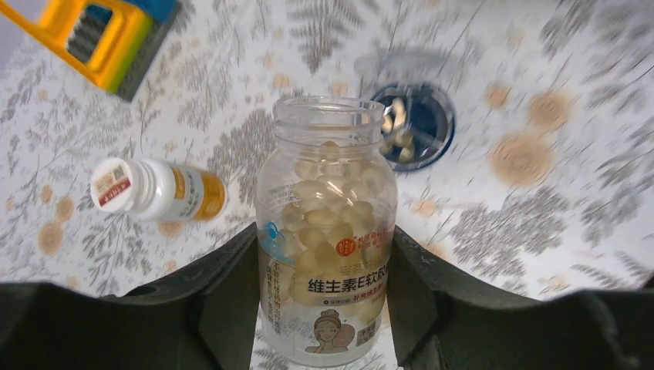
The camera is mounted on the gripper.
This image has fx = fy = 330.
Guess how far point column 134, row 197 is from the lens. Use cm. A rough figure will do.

23cm

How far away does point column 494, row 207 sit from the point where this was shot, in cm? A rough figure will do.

25cm

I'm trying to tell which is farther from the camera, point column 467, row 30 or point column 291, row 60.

point column 291, row 60

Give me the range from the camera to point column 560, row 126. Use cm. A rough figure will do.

24cm

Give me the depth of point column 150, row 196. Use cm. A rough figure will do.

24cm

